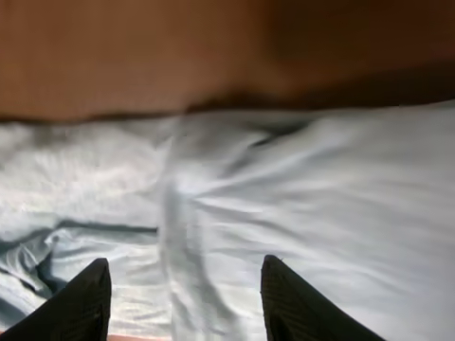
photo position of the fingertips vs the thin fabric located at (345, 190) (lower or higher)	lower
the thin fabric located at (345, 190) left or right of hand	right
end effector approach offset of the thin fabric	3 in
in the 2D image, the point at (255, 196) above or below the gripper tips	above
